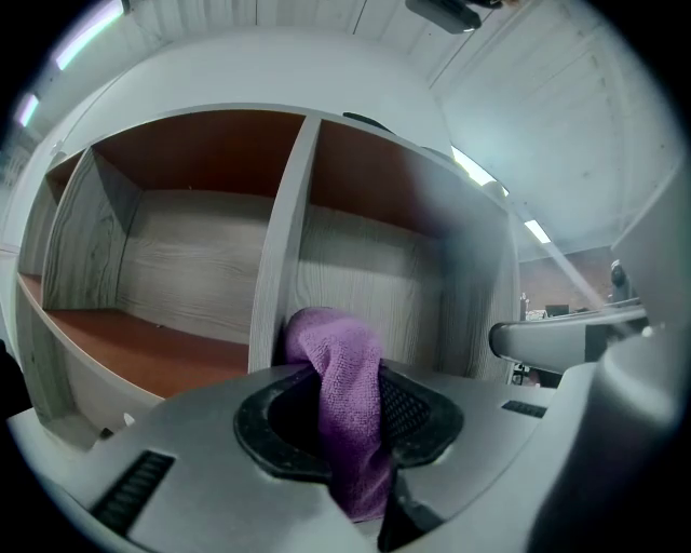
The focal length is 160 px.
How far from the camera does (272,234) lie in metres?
0.076

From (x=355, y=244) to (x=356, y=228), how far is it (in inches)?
1.01

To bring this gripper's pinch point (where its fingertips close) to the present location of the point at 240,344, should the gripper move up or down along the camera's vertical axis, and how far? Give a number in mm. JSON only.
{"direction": "down", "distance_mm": 32}

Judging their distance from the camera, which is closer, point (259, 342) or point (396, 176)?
point (259, 342)

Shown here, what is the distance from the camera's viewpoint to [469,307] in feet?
0.668

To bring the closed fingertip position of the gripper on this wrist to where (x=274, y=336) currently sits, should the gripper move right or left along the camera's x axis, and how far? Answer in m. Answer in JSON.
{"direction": "left", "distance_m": 0.048}

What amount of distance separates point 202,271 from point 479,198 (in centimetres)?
35.4

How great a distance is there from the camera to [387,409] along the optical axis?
2.87 inches

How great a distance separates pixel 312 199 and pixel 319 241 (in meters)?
0.060

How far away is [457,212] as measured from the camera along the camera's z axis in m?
0.183

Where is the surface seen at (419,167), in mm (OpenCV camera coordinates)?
(71, -102, 129)

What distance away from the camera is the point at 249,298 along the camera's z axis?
0.188 m

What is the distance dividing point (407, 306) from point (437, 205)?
0.153 m

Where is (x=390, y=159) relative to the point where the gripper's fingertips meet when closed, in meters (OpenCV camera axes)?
(0.034, -0.160, 0.017)

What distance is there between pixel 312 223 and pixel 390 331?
0.195 m

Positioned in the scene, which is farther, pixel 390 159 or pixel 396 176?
pixel 396 176

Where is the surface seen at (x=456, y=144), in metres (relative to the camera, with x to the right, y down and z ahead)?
(1.268, -1.502, 1.323)

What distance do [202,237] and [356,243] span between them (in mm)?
220

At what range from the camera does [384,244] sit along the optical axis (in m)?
0.246

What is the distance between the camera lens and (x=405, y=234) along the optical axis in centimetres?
25.9

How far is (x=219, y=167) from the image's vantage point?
141mm

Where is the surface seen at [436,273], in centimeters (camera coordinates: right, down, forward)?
(16.5, -0.4, 26.8)

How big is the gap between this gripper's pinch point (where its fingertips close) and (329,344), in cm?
3.6

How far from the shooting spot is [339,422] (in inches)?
2.76

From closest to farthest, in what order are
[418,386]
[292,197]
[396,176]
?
[418,386] < [292,197] < [396,176]

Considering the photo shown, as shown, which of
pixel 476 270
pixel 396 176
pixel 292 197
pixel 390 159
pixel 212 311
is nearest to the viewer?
pixel 292 197

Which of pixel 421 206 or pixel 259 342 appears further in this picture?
pixel 421 206
